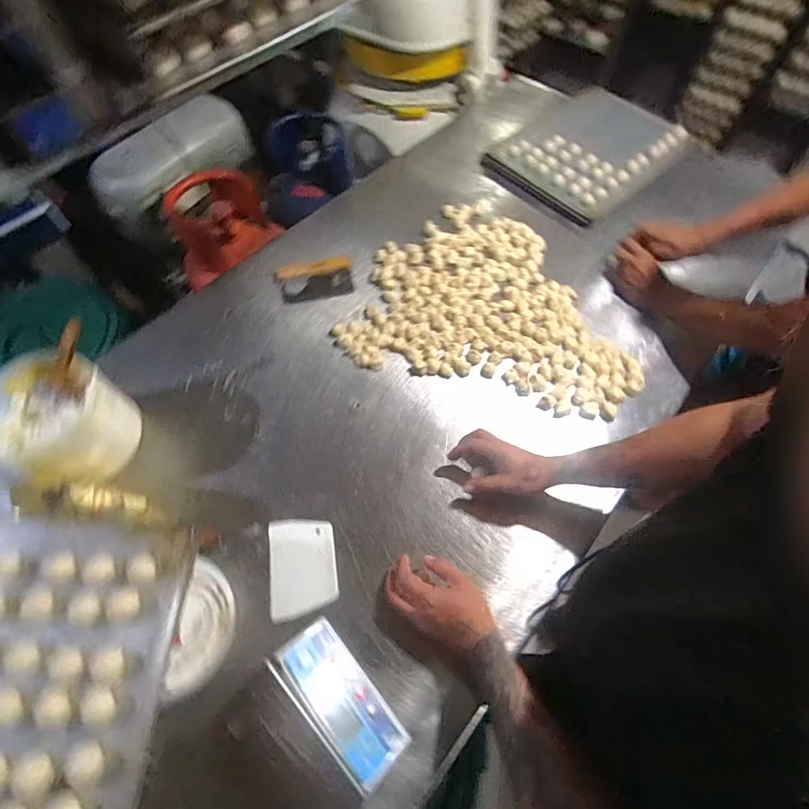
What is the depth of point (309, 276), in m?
0.868
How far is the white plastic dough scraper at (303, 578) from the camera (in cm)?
62.4
